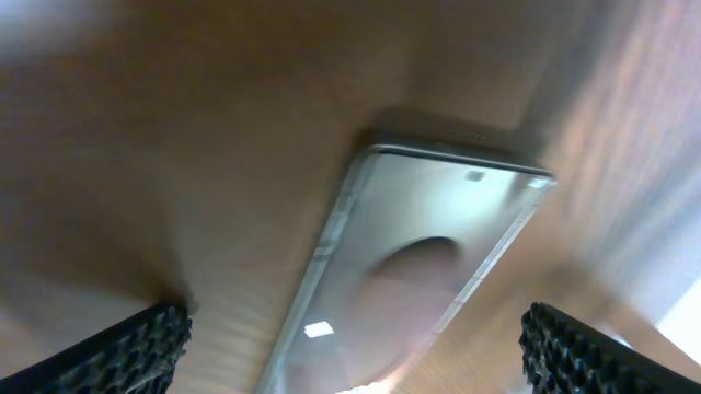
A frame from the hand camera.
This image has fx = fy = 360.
<question>Depth of point (532,99) from the viewer? Give it in cm.</question>
<answer>roughly 11.1 centimeters</answer>
<question>Q: distance between point (578,175) and point (261,81)? Give it in cm.</question>
<answer>roughly 15.1 centimeters</answer>
<question>How far away from the viewer does point (578,175) sit? Give it in cm.</question>
<answer>roughly 16.0 centimeters</answer>
<question>Say the depth of point (336,374). Give it in cm.</question>
<answer>roughly 16.1 centimeters</answer>
<question>depth of point (428,31)
Give it in cm.</question>
<answer>roughly 8.0 centimeters</answer>
<question>Nearer to camera: point (415,173), or point (261,81)?</question>
<answer>point (261,81)</answer>
<question>Guess how far point (537,77) is from the lens. Give it in cm.</question>
<answer>roughly 10.6 centimeters</answer>
<question>Next, the distance between point (415,173) and point (532,99). Give it in cm.</question>
<answer>roughly 4.9 centimeters</answer>
